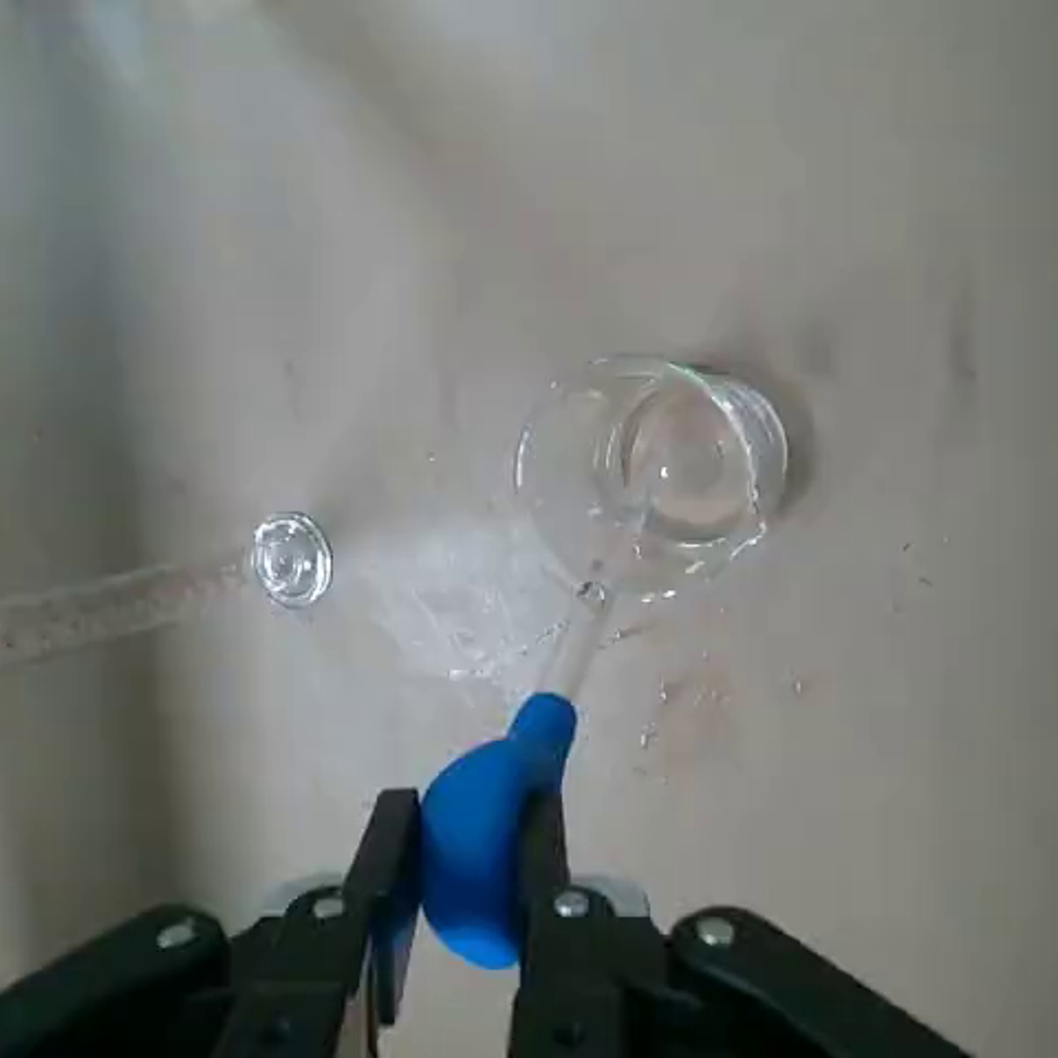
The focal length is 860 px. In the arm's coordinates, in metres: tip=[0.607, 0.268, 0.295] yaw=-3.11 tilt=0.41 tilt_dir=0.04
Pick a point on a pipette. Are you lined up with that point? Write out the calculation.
Pipette: pixel (481, 838)
Where the gripper would land: (740, 577)
Error right in the image ~ 0.008 m (as if seen from straight overhead; perspective puts the point's pixel left of the landing spot)
Error up in the image ~ 0.008 m (as if seen from straight overhead; perspective puts the point's pixel below the landing spot)
Image right, in the arm's axes = (cos(yaw), sin(yaw)) = (cos(-3.11), sin(-3.11)) = (-1.000, -0.032)
Image up, in the arm's axes = (-sin(yaw), cos(yaw)) = (0.032, -1.000)
Move = error right * image right + error up * image up = 0.008 * (-1.000, -0.032) + 0.008 * (0.032, -1.000) = (-0.008, -0.008) m
Goal = tip + move = (0.607, 0.268) + (-0.008, -0.008) = (0.599, 0.260) m
Length of the move = sqrt((-0.008)**2 + (-0.008)**2) = 0.011 m
Lined up (within 0.02 m)? 0.011 < 0.02, so yes
